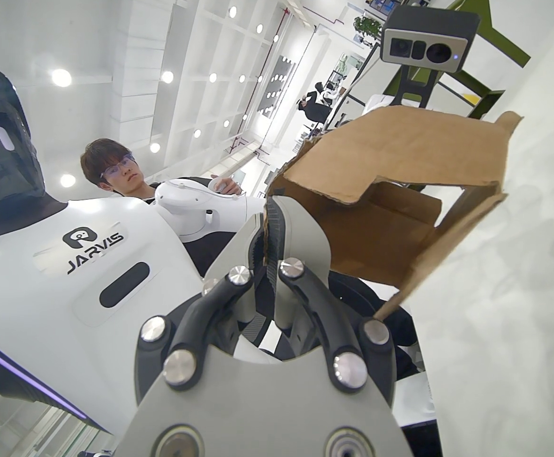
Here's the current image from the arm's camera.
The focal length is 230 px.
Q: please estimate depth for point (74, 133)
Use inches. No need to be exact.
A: 100 in.
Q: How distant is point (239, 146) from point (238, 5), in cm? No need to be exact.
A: 291 cm.
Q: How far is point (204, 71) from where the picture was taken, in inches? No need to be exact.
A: 154 in.
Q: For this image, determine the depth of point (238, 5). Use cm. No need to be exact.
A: 377 cm.
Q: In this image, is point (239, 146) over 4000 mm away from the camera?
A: Yes.
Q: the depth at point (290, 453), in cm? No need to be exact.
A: 5 cm.
